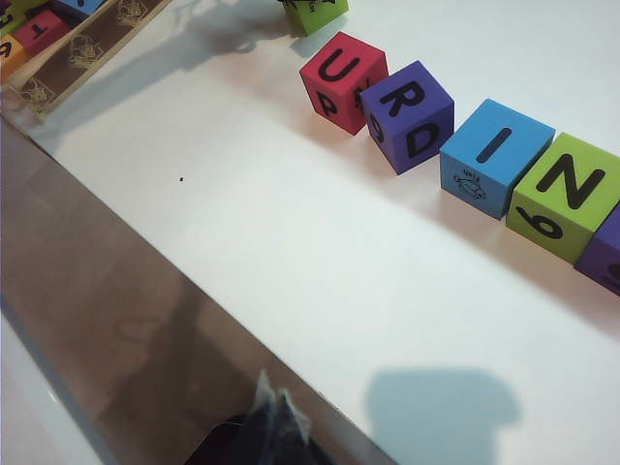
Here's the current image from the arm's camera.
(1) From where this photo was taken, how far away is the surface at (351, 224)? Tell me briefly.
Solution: Close to 13.6 inches.
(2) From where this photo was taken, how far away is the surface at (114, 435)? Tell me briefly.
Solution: Close to 45.4 inches.
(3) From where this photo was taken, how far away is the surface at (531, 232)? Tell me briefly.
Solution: Close to 11.5 inches.
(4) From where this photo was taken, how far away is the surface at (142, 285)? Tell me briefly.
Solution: Close to 52.4 inches.
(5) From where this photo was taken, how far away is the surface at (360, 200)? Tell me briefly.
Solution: Close to 13.9 inches.
